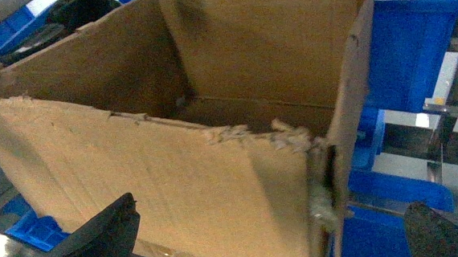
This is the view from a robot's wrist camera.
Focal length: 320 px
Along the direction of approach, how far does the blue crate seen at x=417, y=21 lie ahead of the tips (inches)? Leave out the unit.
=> 14.1
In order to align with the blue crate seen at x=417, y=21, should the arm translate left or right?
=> right
